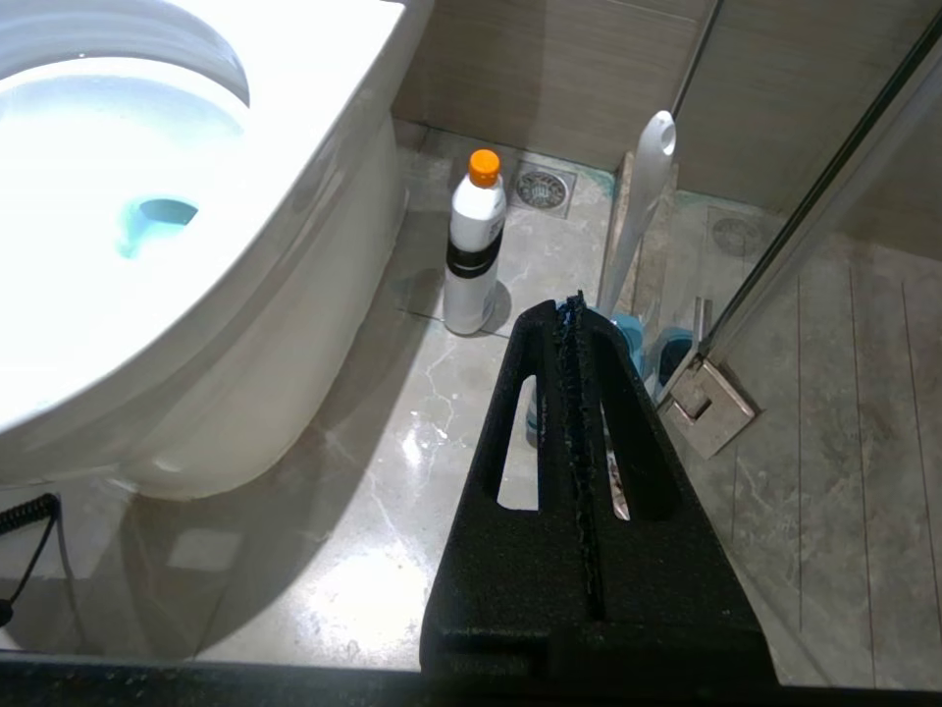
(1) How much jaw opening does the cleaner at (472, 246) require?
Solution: approximately 6.1 centimetres
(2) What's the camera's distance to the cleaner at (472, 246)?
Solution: approximately 70.2 centimetres
